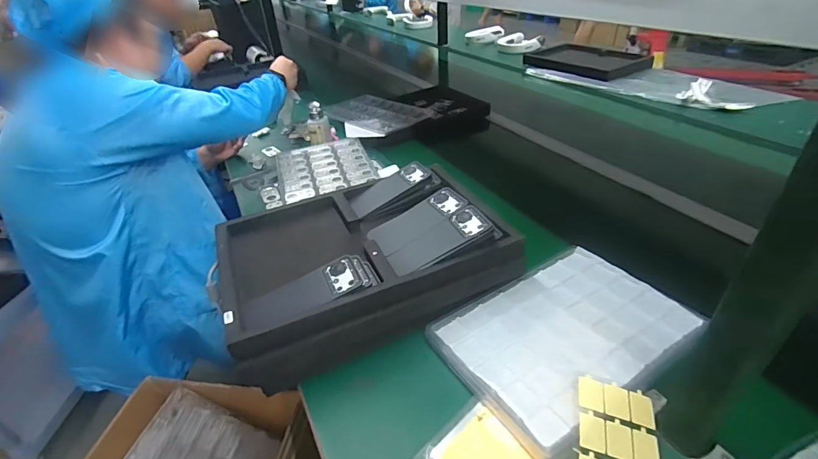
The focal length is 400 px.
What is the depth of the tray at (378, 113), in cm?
129.6
